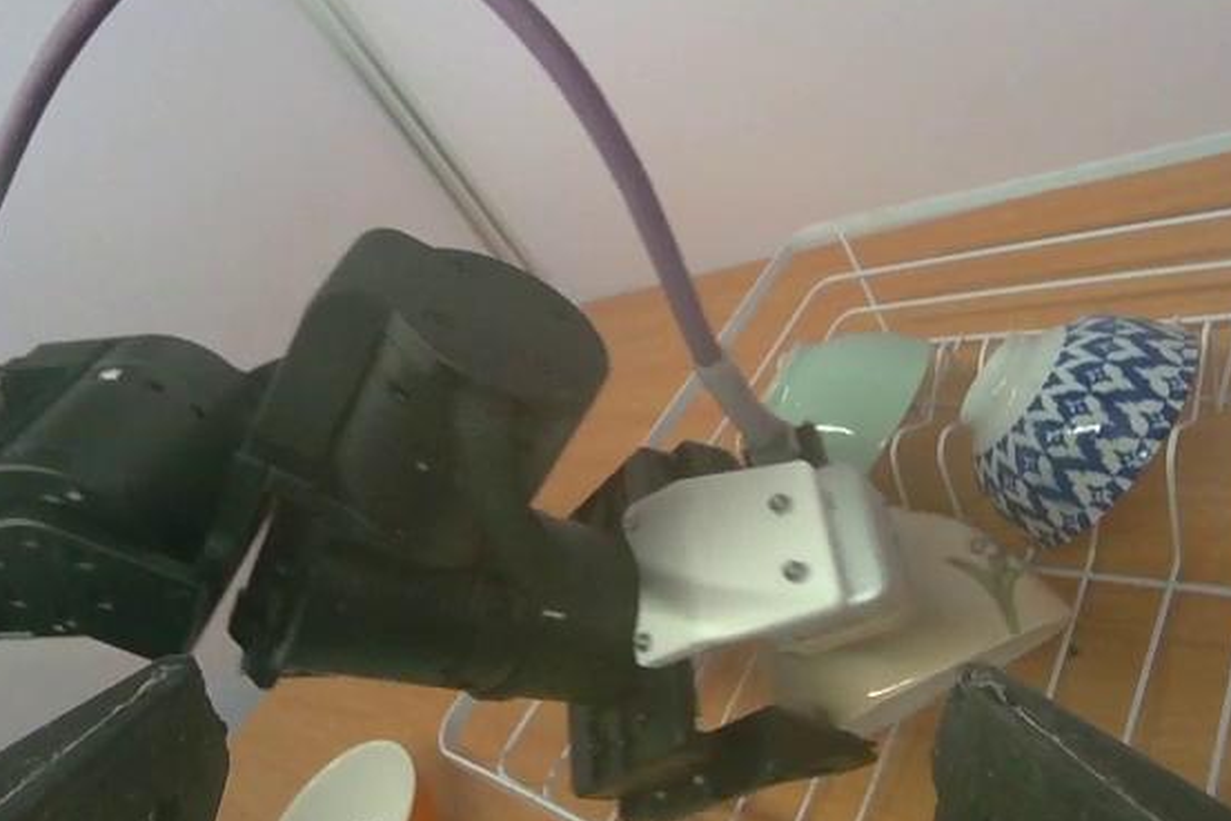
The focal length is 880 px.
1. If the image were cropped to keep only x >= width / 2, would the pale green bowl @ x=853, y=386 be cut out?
No.
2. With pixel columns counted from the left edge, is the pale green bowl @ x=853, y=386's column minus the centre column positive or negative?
Positive.
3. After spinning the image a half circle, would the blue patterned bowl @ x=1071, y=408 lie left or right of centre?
Left.
